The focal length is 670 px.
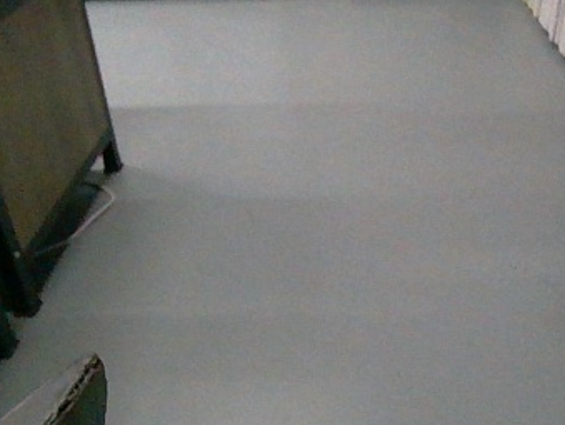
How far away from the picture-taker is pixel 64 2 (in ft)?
4.852

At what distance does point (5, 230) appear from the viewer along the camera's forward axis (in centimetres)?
115.2

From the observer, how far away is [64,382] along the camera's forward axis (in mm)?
90

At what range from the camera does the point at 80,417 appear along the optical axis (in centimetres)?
8.9
